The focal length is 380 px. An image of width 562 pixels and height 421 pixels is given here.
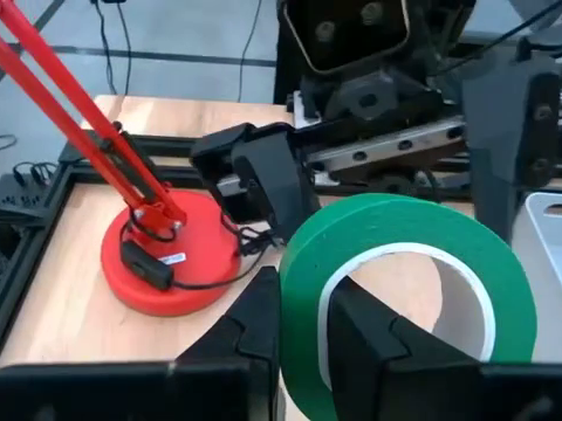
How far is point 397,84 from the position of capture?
0.544ft

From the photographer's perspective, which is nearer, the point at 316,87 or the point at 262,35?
the point at 316,87

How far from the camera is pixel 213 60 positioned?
2.166 metres

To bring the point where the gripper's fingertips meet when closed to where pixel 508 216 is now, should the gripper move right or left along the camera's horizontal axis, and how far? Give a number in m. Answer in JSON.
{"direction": "right", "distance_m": 0.064}

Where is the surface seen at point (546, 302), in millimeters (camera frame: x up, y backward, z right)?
(-86, -361, 246)

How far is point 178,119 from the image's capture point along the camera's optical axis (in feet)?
1.758

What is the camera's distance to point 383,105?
0.551 feet

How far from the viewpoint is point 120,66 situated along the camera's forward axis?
207.8cm

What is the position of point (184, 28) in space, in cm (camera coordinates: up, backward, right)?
(114.5, -235.7, -61.0)

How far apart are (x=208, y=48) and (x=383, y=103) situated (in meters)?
2.312

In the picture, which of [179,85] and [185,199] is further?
[179,85]

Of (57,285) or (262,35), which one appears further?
(262,35)

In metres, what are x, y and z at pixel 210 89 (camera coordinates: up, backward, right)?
(0.642, -1.998, -0.378)

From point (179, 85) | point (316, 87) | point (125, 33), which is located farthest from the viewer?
point (125, 33)

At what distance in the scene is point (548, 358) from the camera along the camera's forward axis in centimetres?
35.7

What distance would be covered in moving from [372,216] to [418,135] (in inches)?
3.85

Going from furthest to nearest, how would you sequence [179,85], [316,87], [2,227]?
[179,85] > [2,227] > [316,87]

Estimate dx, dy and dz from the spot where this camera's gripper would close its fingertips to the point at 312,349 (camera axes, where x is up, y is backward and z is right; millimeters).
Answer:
(-13, 19, 3)

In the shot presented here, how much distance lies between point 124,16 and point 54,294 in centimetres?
255.2

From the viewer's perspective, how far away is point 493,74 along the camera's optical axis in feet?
0.448

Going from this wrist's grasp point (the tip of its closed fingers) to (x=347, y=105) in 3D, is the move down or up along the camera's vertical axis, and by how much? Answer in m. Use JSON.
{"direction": "up", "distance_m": 0.067}

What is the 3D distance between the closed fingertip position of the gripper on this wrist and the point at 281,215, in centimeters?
4.5

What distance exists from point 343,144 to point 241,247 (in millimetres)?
236

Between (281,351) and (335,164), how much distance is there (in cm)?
11.3

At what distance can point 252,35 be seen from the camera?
92.82 inches

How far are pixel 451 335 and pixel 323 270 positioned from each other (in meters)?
0.046

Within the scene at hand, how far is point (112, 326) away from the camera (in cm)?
35.0
